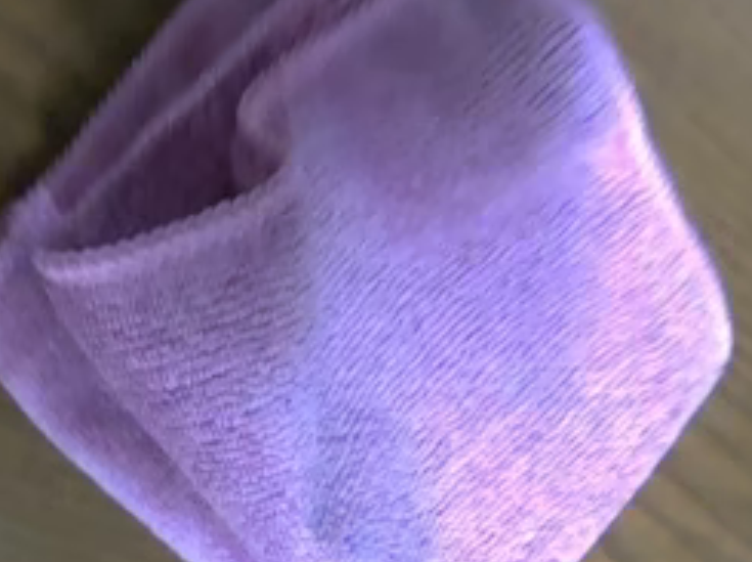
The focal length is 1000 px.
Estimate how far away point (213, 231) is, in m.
0.158
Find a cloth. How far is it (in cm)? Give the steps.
Position in the image: (342, 308)
Edge pixels: (159, 534), (606, 40)
Apparent size = √((606 - 159)² + (534 - 40)²) = 666 px
Real size ≈ 12.4 cm
Distance = focal length · real size / apparent size = 1000 · 12.4 / 666 = 18.6 cm
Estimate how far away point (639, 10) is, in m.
0.252
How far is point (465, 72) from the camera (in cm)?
17.6
